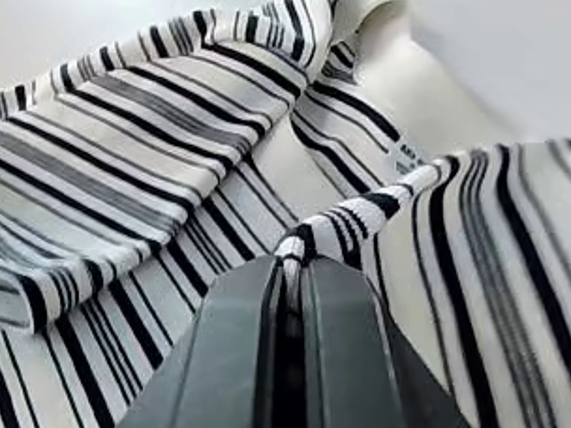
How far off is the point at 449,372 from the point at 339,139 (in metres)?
0.091

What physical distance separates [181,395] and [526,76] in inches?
7.32

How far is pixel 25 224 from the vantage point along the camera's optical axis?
178 millimetres

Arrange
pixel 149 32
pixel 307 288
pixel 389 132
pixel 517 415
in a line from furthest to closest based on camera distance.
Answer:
pixel 149 32 → pixel 389 132 → pixel 517 415 → pixel 307 288

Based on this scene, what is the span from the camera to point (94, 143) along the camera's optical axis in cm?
19.5

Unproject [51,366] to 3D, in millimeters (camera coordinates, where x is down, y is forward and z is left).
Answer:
(39, 146, 60)

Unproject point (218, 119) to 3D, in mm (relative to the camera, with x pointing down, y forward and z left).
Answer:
(-31, 191, 22)

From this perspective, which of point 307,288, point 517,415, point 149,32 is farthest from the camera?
point 149,32

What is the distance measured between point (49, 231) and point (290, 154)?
0.251 feet

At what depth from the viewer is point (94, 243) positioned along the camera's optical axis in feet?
0.548

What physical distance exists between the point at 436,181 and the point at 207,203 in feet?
0.240

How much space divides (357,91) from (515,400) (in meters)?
0.114

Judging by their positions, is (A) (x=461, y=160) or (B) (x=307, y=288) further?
(A) (x=461, y=160)

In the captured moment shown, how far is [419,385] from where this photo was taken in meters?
0.064

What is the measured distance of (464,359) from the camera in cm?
11.0

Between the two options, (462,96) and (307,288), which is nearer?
(307,288)

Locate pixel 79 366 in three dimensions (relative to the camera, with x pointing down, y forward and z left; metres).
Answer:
(0.039, 0.144, 0.052)

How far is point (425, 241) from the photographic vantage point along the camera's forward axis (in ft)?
0.385

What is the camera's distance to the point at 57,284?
0.502 feet

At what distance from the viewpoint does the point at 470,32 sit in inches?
8.89

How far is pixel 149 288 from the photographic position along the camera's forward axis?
0.155 m

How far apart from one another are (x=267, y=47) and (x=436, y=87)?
6.2 centimetres
